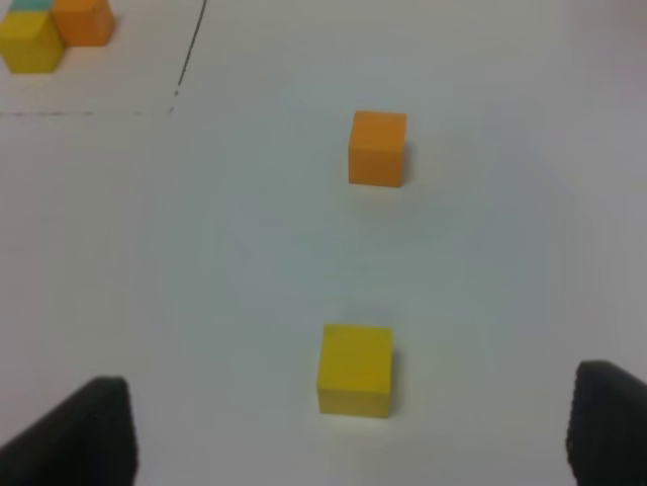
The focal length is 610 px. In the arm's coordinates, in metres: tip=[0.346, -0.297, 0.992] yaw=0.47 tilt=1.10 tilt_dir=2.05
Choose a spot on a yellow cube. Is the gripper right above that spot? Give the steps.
Yellow cube: pixel (355, 371)
Spot straight below the gripper: below the picture
Error right in the picture ≈ 0.014 m
Error up in the picture ≈ 0.086 m
Picture right, in the arm's axes = (cos(yaw), sin(yaw)) = (cos(0.47), sin(0.47)) = (0.892, 0.453)
Picture up, in the arm's axes = (-sin(yaw), cos(yaw)) = (-0.453, 0.892)
Move = error right * picture right + error up * picture up = 0.014 * (0.892, 0.453) + 0.086 * (-0.453, 0.892) = (-0.026, 0.083) m
Target = tip + move = (0.346, -0.297) + (-0.026, 0.083) = (0.320, -0.214) m
Length of the move = sqrt((-0.026)^2 + 0.083^2) = 0.087 m
Lined up (within 0.02 m)? 0.087 >= 0.02, so no
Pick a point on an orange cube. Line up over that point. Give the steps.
Orange cube: pixel (378, 148)
Spot straight below the gripper: below the picture
Error right in the picture ≈ 0.036 m
Error up in the picture ≈ 0.227 m
Picture right, in the arm's axes = (cos(yaw), sin(yaw)) = (cos(0.47), sin(0.47)) = (0.892, 0.453)
Picture up, in the arm's axes = (-sin(yaw), cos(yaw)) = (-0.453, 0.892)
Move = error right * picture right + error up * picture up = 0.036 * (0.892, 0.453) + 0.227 * (-0.453, 0.892) = (-0.071, 0.219) m
Target = tip + move = (0.346, -0.297) + (-0.071, 0.219) = (0.275, -0.078) m
Length of the move = sqrt((-0.071)^2 + 0.219^2) = 0.230 m
Lined up already (within 0.02 m)? 0.230 >= 0.02, so no
